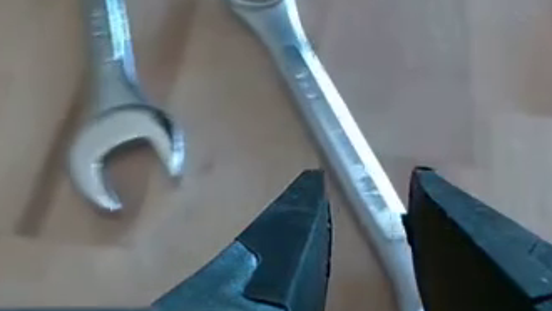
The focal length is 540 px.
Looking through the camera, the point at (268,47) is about 6.4 in away.
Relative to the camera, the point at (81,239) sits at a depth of 5.5 in.
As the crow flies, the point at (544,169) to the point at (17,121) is 5.8 in.
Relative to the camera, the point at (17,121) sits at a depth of 5.9 in.
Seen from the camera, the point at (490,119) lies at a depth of 6.2 in.
